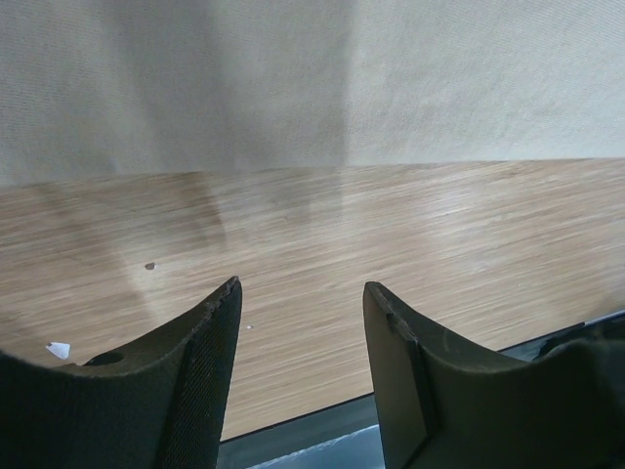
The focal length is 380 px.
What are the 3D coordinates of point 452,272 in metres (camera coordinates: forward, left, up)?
(0.241, -0.088, -0.022)

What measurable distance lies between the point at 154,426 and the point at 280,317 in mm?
156

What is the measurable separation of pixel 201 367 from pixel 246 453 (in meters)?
0.366

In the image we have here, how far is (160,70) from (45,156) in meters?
0.043

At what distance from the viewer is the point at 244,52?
106mm

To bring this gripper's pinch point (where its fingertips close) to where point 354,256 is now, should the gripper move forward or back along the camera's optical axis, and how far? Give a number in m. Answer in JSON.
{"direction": "forward", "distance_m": 0.046}

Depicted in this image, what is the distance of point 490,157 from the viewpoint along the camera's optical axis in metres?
0.161

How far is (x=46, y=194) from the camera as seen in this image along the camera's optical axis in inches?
4.69

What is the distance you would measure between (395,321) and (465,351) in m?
0.023

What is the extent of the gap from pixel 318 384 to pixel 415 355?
25.9 cm

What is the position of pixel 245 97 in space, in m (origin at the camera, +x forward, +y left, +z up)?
(0.115, 0.021, 0.042)

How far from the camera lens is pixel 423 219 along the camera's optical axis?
190mm

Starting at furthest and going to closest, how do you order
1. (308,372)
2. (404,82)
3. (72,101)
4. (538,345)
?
(538,345) → (308,372) → (404,82) → (72,101)

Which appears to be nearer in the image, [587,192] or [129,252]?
[129,252]

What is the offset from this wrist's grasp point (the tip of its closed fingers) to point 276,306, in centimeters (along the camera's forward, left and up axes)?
(5.9, 1.7, -2.0)

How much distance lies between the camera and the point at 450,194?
0.182m

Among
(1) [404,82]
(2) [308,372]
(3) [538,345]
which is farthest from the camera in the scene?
(3) [538,345]

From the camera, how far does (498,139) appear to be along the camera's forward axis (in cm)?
15.5

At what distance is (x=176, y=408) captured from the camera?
72 millimetres

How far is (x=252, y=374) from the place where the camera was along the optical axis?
264mm

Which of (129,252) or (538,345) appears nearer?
(129,252)

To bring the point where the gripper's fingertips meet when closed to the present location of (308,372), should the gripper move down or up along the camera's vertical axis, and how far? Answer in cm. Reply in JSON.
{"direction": "down", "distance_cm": 8.6}

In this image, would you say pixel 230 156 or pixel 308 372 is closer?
pixel 230 156

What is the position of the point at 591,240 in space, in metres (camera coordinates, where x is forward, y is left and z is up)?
(0.270, -0.198, -0.003)

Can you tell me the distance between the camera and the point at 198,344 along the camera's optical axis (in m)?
0.087

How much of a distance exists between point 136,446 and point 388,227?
0.477 feet

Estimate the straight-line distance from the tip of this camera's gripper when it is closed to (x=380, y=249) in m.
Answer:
0.062
